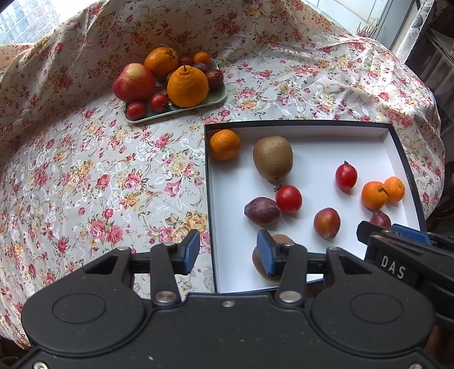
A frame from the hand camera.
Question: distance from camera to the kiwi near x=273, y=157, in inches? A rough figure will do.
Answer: ~10 in

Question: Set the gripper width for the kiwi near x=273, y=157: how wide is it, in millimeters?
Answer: ~51 mm

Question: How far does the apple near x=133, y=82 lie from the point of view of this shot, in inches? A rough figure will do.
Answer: ~12 in

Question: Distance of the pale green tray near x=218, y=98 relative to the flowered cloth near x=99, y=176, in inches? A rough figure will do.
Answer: ~9 in

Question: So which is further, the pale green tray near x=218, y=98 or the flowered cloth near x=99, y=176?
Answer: the pale green tray

